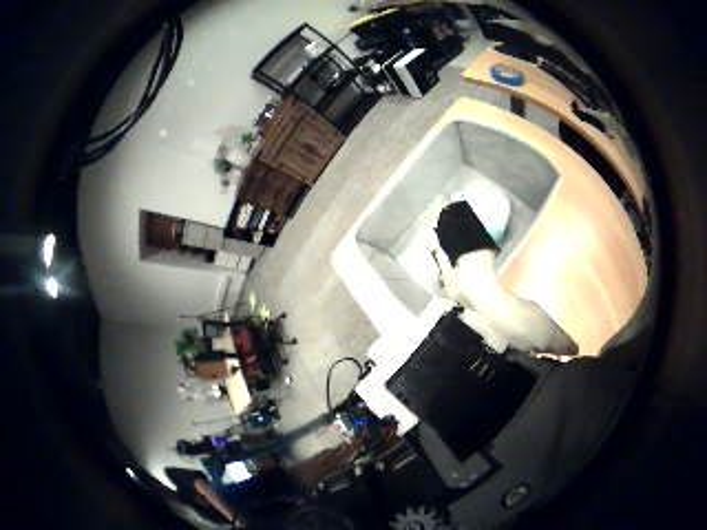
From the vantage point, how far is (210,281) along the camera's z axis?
2.569 meters

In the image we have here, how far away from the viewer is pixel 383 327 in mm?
432

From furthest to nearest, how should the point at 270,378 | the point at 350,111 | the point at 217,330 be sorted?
the point at 217,330, the point at 270,378, the point at 350,111

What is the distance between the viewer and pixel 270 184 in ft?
6.040

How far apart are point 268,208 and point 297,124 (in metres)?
1.113

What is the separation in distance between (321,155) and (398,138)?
97.1 cm

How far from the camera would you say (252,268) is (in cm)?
300.6

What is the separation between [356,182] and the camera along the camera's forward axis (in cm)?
163.0

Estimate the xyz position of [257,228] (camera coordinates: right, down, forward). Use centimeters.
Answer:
(-140.6, -47.9, 224.3)

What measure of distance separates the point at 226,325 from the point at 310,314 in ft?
3.291

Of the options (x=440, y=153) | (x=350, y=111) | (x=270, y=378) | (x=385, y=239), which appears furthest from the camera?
(x=270, y=378)

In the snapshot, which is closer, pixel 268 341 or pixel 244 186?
pixel 244 186

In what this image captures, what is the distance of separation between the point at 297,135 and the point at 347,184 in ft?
2.703

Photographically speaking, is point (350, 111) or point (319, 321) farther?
point (350, 111)

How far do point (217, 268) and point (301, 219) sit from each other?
1.970 meters

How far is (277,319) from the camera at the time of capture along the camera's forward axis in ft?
6.752

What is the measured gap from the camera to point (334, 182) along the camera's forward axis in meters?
1.855

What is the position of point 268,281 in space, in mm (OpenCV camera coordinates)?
(-1343, 331, 2489)

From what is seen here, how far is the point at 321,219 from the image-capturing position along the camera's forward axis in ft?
6.195

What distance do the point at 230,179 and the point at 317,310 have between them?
75.38 inches

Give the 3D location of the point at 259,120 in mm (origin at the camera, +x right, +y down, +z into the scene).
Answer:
(-1031, -1561, 1330)

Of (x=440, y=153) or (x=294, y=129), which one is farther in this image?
(x=294, y=129)

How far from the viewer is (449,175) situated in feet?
1.130
